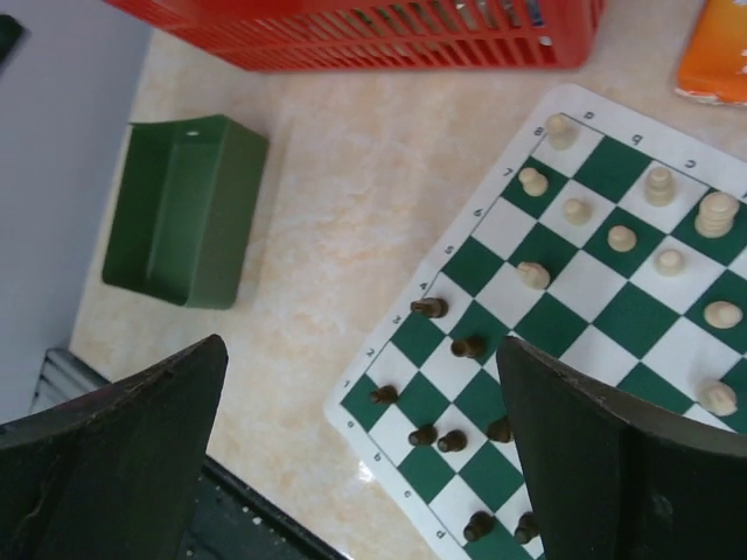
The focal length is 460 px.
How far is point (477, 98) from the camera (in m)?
0.374
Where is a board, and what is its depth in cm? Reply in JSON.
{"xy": [623, 323], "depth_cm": 29.6}
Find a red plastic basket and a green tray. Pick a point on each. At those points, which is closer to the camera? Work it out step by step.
Red plastic basket: pixel (281, 34), depth ≈ 39.0 cm
Green tray: pixel (193, 172), depth ≈ 57.3 cm
Comparison: 39.0 < 57.3
Closer: red plastic basket
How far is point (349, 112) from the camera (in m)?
0.446
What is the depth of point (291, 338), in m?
0.451
